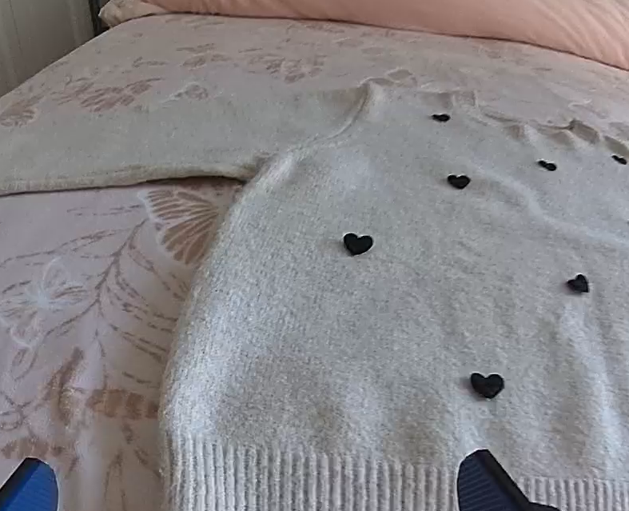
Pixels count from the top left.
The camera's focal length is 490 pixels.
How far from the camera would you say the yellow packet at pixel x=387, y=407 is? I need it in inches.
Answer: not found
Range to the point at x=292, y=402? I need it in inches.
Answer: 9.1 inches
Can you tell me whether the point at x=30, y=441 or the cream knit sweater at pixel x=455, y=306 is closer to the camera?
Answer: the point at x=30, y=441
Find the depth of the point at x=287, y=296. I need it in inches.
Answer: 11.5 inches
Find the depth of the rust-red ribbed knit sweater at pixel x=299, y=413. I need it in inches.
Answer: rust-red ribbed knit sweater not found
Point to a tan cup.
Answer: no tan cup visible
